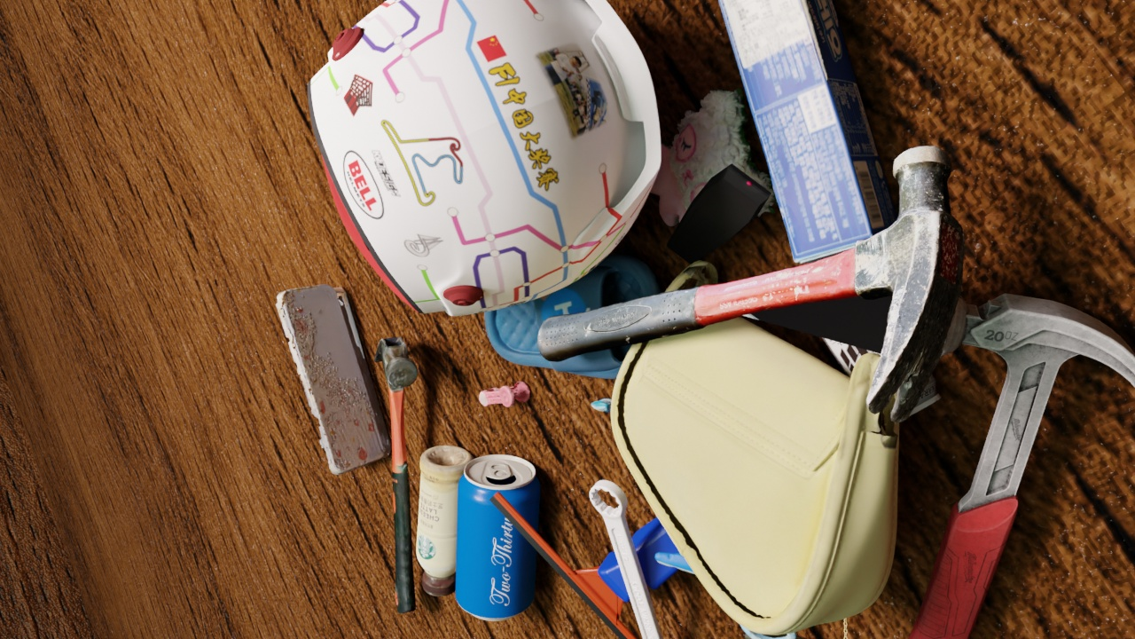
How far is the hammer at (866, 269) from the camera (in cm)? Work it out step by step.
Edge pixels: (544, 358), (950, 167)
Actual size parallel to the image plane ≈ 29.0 cm
Apparent size = √((950 − 544)² + (358 − 167)²) = 449 px
Focal length ≈ 810 px
Distance = focal length × actual size / apparent size = 810 × 29.0 / 449 = 52.3 cm
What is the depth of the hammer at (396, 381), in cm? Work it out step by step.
Edge pixels: (391, 337), (413, 607)
Actual size parallel to the image plane ≈ 29.8 cm
Apparent size = √((413 − 391)² + (607 − 337)²) = 271 px
Distance = focal length × actual size / apparent size = 810 × 29.8 / 271 = 89.1 cm
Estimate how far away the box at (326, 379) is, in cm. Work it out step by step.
Edge pixels: (306, 287), (364, 464)
Actual size parallel to the image plane ≈ 22.0 cm
Apparent size = √((364 − 306)² + (464 − 287)²) = 186 px
Distance = focal length × actual size / apparent size = 810 × 22.0 / 186 = 95.8 cm
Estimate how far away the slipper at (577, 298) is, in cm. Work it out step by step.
Edge pixels: (499, 354), (658, 283)
Actual size parallel to the image plane ≈ 15.0 cm
Apparent size = √((658 − 499)² + (354 − 283)²) = 174 px
Distance = focal length × actual size / apparent size = 810 × 15.0 / 174 = 69.8 cm
